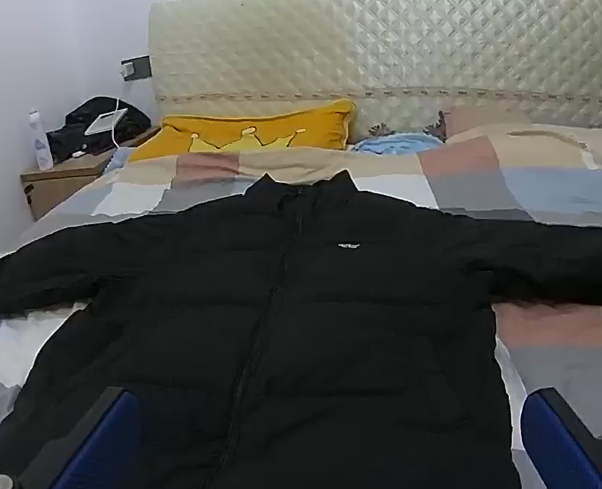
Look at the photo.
Input: I'd like to know which is nearer the camera: point column 315, row 332 or point column 324, row 237.
a) point column 324, row 237 b) point column 315, row 332
Output: b
Input: 300 centimeters — is point column 89, row 59 closer than that to the camera?
a) Yes b) No
Output: a
Input: So how far away from us is point column 283, row 128 in this picture?
a) 121.4 centimeters b) 62.6 centimeters
Output: a
Input: 43 centimeters — is point column 465, row 230 closer than that to the camera?
a) Yes b) No
Output: b
